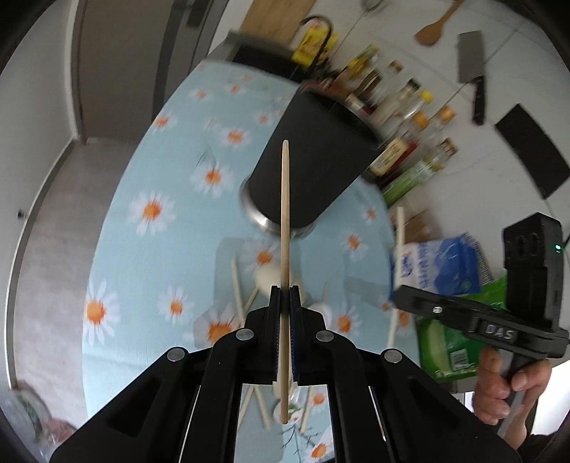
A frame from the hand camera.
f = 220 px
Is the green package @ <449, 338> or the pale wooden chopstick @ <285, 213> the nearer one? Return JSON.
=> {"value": "pale wooden chopstick"}
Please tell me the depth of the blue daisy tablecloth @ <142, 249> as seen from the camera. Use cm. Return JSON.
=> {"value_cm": 20}
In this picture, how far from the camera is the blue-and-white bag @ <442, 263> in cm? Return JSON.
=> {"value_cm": 30}
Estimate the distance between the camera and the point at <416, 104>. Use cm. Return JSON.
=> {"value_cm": 37}
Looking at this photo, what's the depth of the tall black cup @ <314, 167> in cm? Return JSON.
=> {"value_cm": 20}
